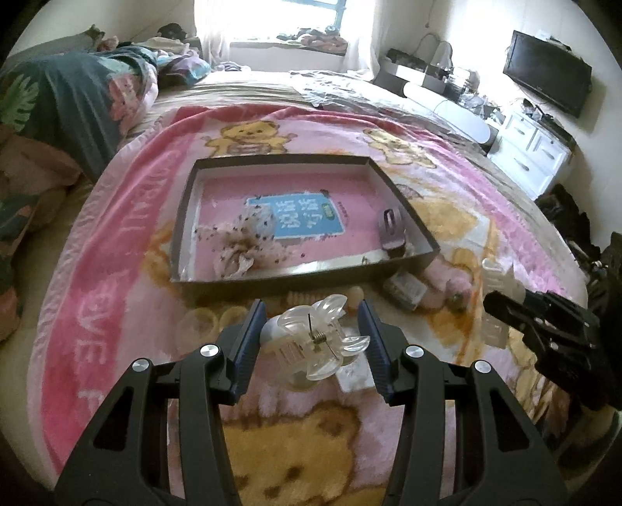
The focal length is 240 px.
Prompt: Depth reading at the cream clip near (x=495, y=332)? Tell me briefly.
Response: The camera is 13.6 centimetres from the cream clip near (x=495, y=332).

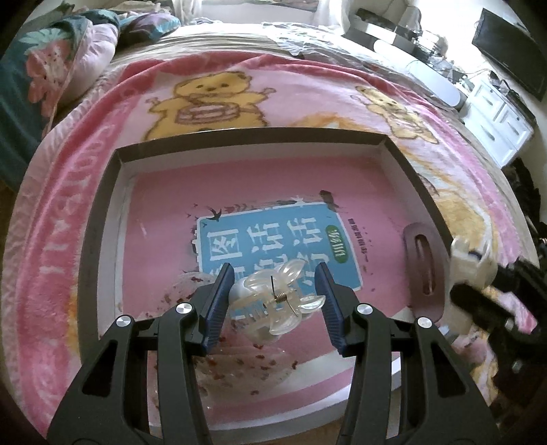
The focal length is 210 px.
Prompt: Depth reading at the shallow box near (x=102, y=212)? Tell me briefly.
Response: The camera is 12.7 centimetres from the shallow box near (x=102, y=212).

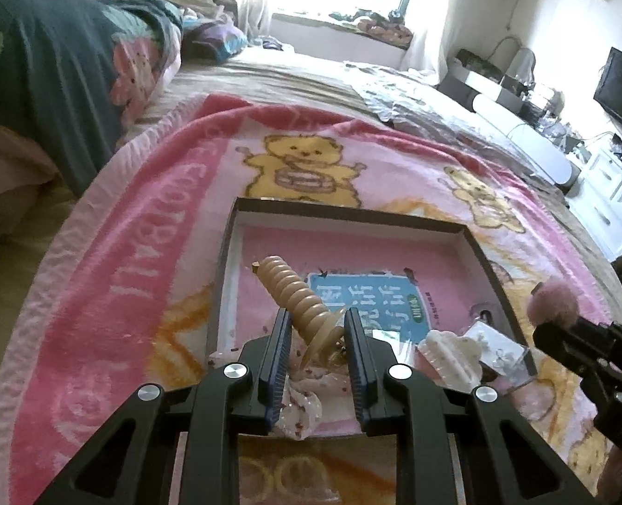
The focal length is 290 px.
Prompt: Depth reading at the surface at (x=85, y=158)? Tell me briefly.
Response: The camera is 24.2 centimetres from the surface at (x=85, y=158).

